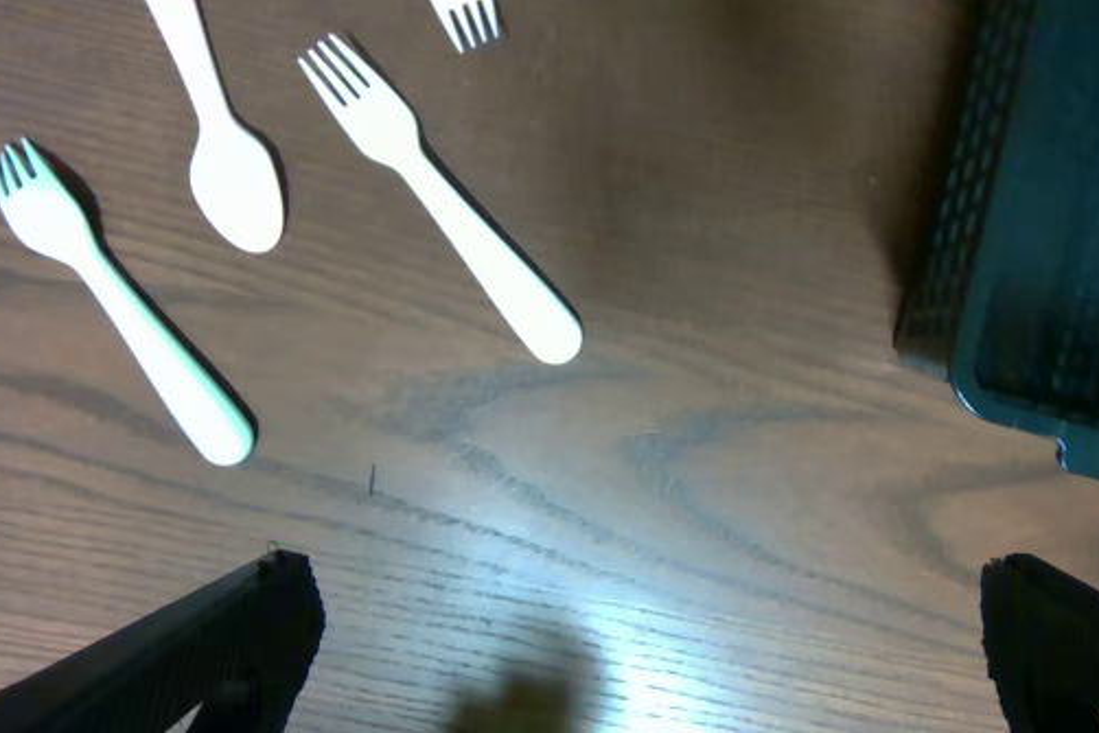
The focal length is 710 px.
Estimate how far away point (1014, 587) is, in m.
0.087
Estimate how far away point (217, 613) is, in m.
0.080
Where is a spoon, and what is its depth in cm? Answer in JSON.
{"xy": [233, 176], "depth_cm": 29.0}
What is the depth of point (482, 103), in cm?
29.7
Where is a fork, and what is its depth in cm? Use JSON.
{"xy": [375, 117], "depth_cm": 29.2}
